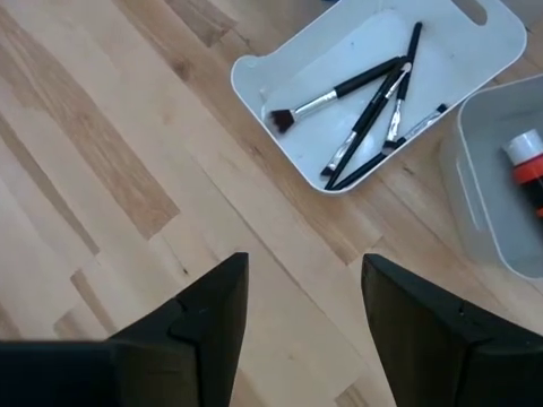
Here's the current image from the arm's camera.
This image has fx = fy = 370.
Question: What is the fingertip distance to the white tray at pixel <355, 37>?
Answer: 322 millimetres

Question: By how much, and which way, is the white cap at pixel <524, 148> off to the side of the gripper?
Answer: right: 200 millimetres

Question: Along the tool's pointing axis, how far past the tip is the white cap at pixel <524, 148>?
Answer: 206 millimetres

